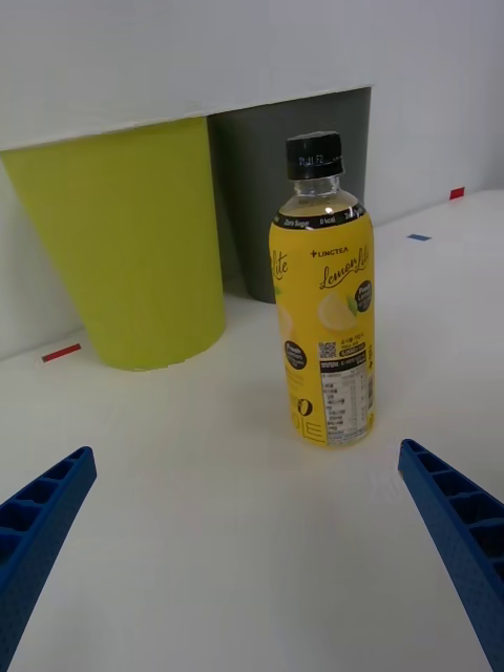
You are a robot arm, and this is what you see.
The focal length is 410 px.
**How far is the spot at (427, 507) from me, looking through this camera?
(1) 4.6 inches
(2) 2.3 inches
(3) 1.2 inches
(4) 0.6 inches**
(1)

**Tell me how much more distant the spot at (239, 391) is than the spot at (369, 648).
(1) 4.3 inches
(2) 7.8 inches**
(2)

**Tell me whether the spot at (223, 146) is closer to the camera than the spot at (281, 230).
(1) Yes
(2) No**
(2)

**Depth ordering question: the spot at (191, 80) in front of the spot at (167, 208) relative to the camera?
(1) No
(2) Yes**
(1)

